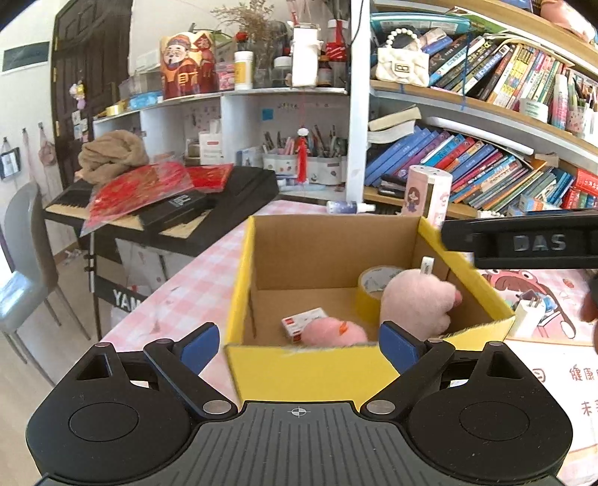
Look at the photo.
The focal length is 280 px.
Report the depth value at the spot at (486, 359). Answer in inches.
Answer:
approximately 2.9 in
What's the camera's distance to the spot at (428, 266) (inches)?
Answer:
approximately 9.7 in
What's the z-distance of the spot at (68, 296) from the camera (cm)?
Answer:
approximately 140.1 cm
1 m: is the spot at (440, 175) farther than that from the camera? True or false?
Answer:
false
